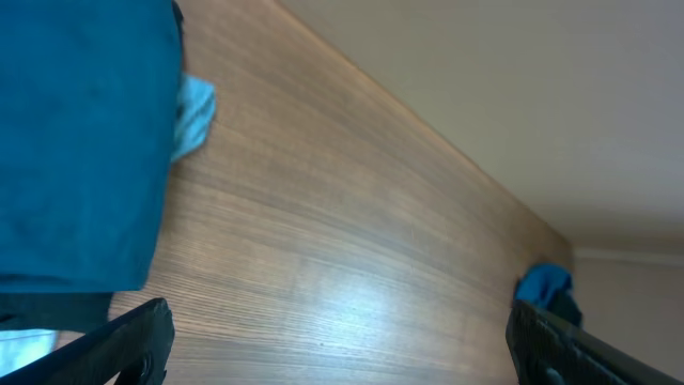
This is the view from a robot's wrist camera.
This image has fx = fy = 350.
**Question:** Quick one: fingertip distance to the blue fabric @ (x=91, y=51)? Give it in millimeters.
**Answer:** 221mm

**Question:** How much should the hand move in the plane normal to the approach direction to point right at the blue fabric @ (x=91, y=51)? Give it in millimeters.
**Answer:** left: 151mm and up: 58mm

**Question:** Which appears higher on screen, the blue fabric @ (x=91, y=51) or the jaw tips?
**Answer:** the blue fabric @ (x=91, y=51)

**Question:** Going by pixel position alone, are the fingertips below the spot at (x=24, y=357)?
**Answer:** no

